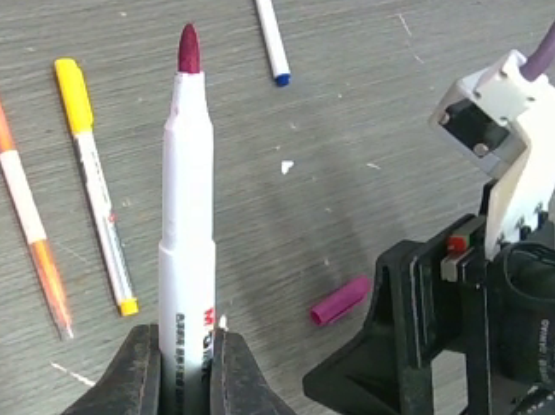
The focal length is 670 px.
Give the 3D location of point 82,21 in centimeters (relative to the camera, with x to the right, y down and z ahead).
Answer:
(-11.0, -10.5, 37.6)

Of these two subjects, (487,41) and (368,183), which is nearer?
(368,183)

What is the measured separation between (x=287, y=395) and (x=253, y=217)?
10.4 cm

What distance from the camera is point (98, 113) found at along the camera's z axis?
36.6cm

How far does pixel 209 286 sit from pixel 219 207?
27.2 cm

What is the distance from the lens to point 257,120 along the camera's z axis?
414 mm

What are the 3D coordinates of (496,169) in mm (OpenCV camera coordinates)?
(87, -14, 285)

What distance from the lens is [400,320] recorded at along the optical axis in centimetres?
28.2

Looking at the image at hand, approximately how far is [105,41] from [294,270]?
0.562ft

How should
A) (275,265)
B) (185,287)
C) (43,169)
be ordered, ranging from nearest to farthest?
(185,287), (43,169), (275,265)

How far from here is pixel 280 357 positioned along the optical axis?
0.38 metres

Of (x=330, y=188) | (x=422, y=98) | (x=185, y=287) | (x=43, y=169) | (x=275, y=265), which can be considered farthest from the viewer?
(x=422, y=98)

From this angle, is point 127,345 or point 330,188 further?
point 330,188

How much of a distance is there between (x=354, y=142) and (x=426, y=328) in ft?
0.61

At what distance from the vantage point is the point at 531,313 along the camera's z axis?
281 millimetres

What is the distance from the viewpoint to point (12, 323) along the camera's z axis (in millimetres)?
314

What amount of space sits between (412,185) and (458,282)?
0.596 ft

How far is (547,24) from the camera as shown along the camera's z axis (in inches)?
22.35

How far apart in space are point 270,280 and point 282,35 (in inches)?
6.33

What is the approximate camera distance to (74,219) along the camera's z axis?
1.125 ft

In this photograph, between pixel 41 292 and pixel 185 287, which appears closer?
pixel 185 287

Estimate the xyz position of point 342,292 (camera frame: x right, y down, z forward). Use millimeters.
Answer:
(38, 51, 404)

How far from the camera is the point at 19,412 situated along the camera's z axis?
0.997ft
